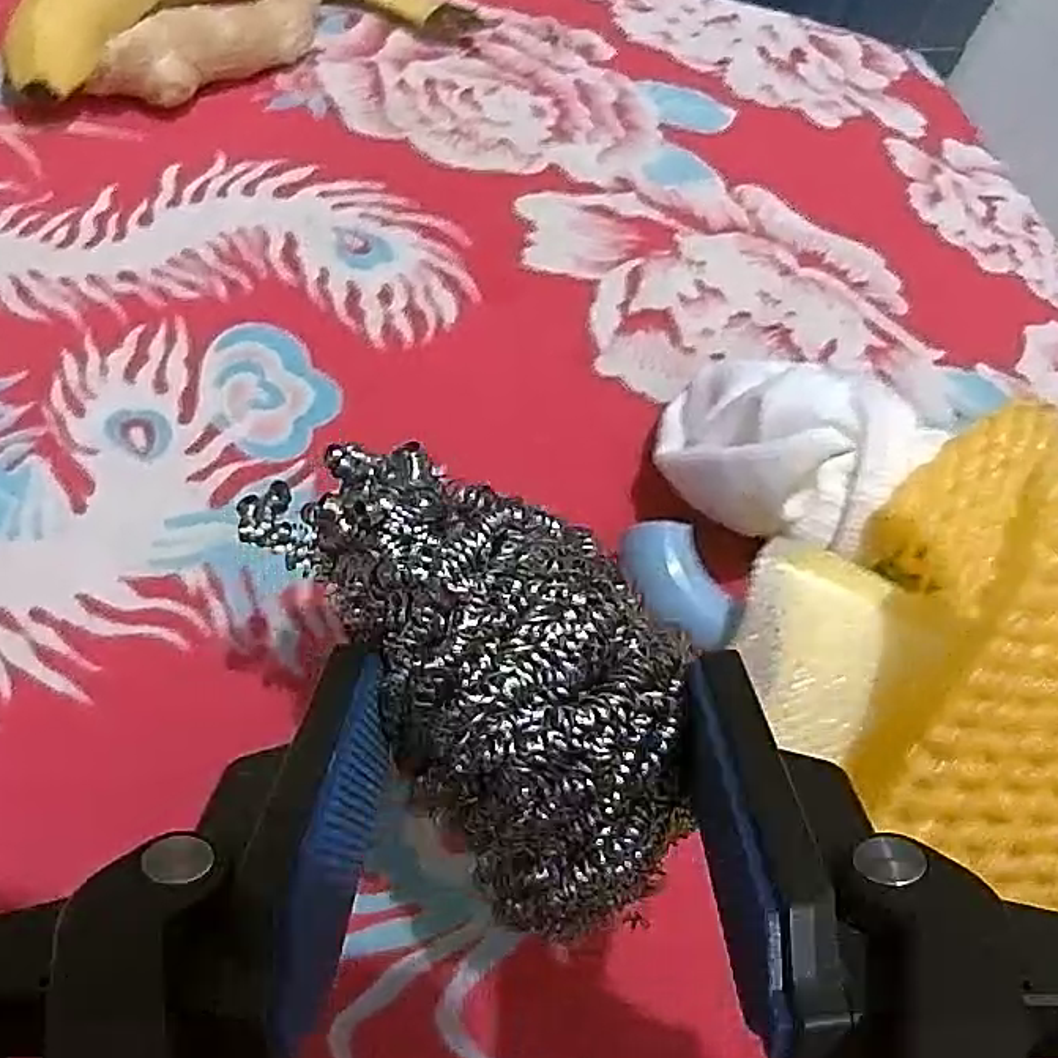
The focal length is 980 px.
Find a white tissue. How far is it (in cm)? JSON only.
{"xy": [781, 450], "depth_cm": 18.4}
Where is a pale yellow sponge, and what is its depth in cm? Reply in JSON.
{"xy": [842, 650], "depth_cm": 17.2}
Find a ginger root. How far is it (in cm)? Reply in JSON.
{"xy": [175, 52], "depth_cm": 25.5}
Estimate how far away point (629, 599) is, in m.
0.12
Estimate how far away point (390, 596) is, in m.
0.12
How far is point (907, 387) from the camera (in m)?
0.28
